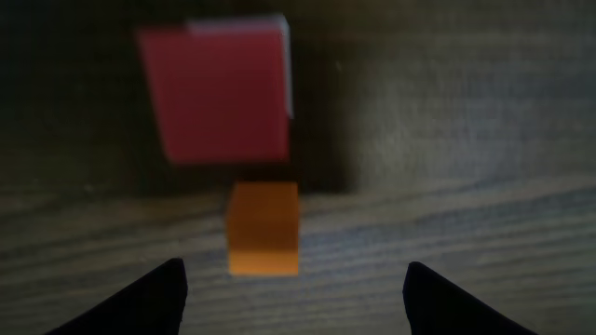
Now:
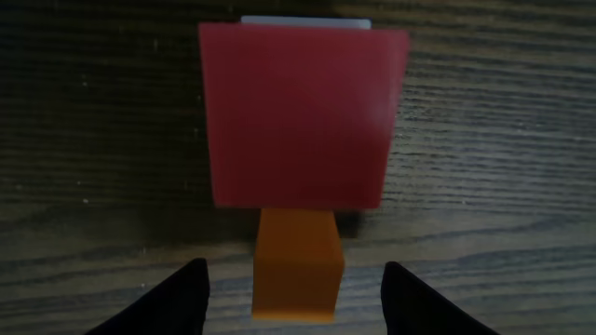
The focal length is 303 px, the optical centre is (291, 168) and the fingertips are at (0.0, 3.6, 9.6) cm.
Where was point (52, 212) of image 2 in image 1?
[62, 199]
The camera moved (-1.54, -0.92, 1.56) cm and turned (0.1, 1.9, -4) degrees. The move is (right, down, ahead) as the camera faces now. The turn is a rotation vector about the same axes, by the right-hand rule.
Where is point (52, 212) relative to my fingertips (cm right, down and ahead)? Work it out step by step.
Match in image 1: (62, 199)
Lens distortion: small
Corrected for the turn = (62, 199) rotated by (-0.1, -1.9, 4) degrees = (44, 184)
Parallax in y = 184 − 212 = -28 px
Pixels from centre = 184 − 168 = 16 px
Depth = (focal length × move down − pixels from centre × move ahead) / parallax = (303 × (-0.92) − 16 × 1.56) / (-28) = (-278.76 − 24.96) / (-28) = -303.72 / (-28) = 10.8 cm
Right of the camera = (x − centre x) × depth / focal length = (52 − 291) × 10.8 / 303 = -8.5 cm
Down from the camera = (y − centre y) × depth / focal length = (212 − 168) × 10.8 / 303 = 1.6 cm
Offset = (right, down, depth) − fingertips = (-8.5, 1.6, 10.8) − (0.0, 3.6, 9.6) = (-8.5, -2.0, 1.2) cm
Would the fingertips close on that exact spot? no
